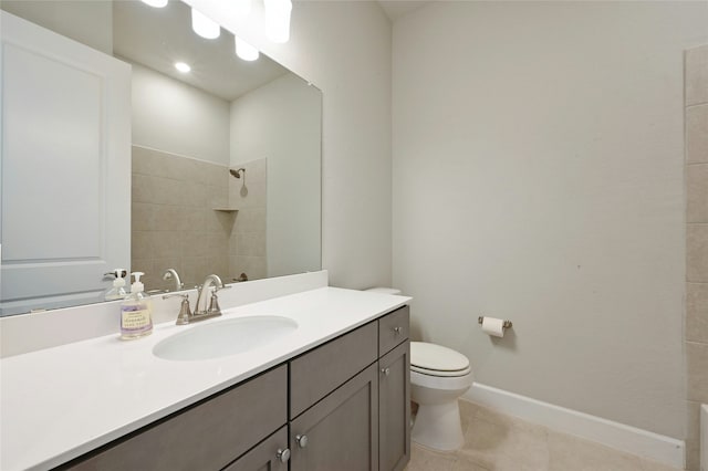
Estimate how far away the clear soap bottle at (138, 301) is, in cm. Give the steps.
Edge pixels: (136, 271), (136, 338)
Actual span: about 18.5 cm
Span in pixels = 338 - 271 = 67 px
Focal length: about 290 px
Distance = focal length * actual span / span in pixels = 290 * 18.5 / 67 = 80.1 cm
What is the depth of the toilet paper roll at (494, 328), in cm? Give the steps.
Edge pixels: (480, 324), (504, 324)
Actual span: about 14.3 cm
Span in pixels = 504 - 480 = 24 px
Distance = focal length * actual span / span in pixels = 290 * 14.3 / 24 = 172.8 cm
